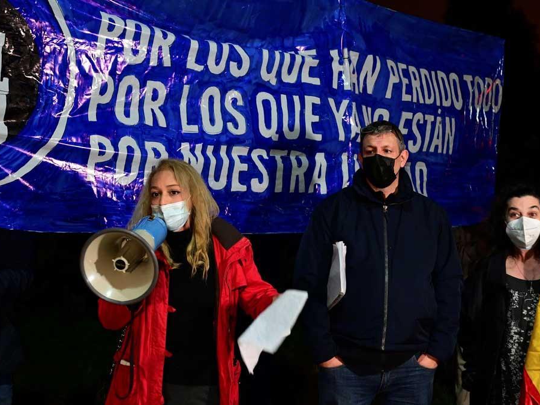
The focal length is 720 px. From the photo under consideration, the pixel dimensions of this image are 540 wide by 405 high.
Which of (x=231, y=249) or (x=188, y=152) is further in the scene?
(x=188, y=152)

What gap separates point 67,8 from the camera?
11.9 feet

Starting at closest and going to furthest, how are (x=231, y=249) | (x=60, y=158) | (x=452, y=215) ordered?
(x=231, y=249)
(x=60, y=158)
(x=452, y=215)

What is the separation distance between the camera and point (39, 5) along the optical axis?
11.6ft

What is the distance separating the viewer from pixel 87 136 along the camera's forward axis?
3.73 m

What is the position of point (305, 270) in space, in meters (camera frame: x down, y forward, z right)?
(0.31, 3.24, 0.16)

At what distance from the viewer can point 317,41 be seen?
4.67 meters

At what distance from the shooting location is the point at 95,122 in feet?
12.3

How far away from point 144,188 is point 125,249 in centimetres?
43

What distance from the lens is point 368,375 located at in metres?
3.19

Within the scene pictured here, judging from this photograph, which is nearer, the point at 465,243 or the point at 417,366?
the point at 417,366

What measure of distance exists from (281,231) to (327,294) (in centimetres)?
134

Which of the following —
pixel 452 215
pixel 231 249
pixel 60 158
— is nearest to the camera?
pixel 231 249

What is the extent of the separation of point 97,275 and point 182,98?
1.52 meters

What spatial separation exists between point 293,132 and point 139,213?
1.57 meters

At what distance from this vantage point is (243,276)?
3105 mm

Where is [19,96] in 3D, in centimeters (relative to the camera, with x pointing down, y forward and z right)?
(-52, 349, -122)

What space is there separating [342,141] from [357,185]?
1452 millimetres

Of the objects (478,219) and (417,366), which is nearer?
(417,366)

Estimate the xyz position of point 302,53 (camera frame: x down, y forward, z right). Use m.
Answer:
(-0.96, 4.61, 0.21)

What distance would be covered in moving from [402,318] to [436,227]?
0.46 meters

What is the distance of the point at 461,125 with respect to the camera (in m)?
5.68

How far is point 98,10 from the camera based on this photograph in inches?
148
